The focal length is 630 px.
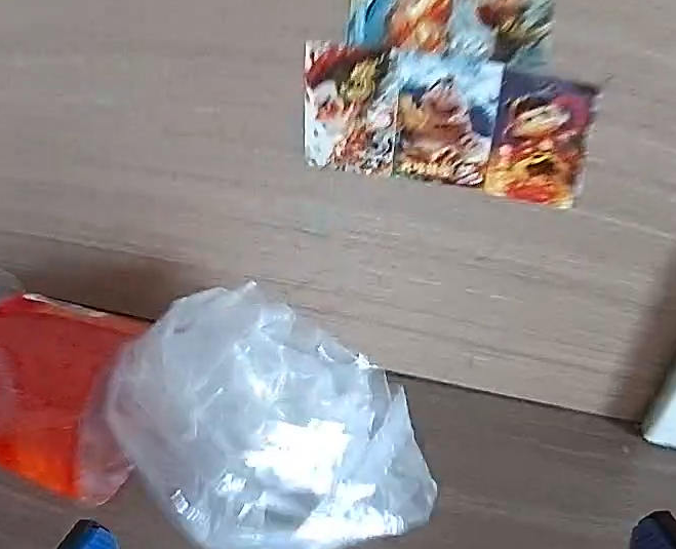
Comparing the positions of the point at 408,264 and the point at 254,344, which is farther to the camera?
the point at 408,264

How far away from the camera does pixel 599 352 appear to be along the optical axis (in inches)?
8.34

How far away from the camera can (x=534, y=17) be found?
162mm

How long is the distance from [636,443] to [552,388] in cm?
3.8

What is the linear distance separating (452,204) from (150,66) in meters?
0.111

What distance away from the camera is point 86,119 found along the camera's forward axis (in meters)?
0.215

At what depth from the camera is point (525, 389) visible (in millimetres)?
224

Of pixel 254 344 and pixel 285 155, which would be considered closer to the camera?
pixel 254 344

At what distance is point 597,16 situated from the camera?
0.513 feet

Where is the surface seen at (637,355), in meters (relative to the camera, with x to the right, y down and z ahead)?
(0.107, 0.027, 0.208)

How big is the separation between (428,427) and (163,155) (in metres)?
0.131

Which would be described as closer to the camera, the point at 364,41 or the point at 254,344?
the point at 254,344

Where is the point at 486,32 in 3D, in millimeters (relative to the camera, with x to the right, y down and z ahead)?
(41, -70, 168)

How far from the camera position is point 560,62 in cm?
16.7

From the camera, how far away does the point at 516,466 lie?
0.610 feet

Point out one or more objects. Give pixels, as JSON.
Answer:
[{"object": "crumpled clear plastic bag", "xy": [274, 429]}]

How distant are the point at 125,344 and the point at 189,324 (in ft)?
0.076

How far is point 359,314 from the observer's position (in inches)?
9.22
